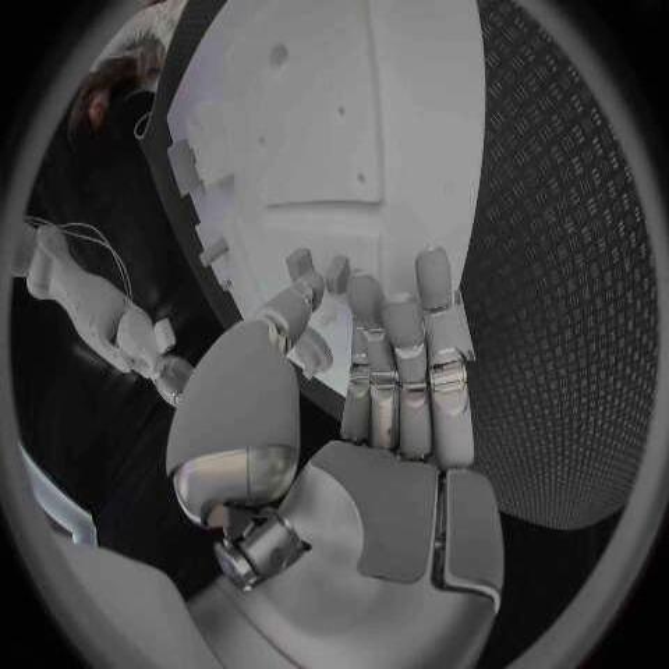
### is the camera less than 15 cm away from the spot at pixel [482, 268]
yes

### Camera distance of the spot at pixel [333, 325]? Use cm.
19.4 cm or so.

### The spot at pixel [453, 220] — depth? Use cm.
Roughly 8.1 cm.

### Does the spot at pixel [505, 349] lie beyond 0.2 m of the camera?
no

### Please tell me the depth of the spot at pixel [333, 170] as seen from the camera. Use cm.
9.4 cm.

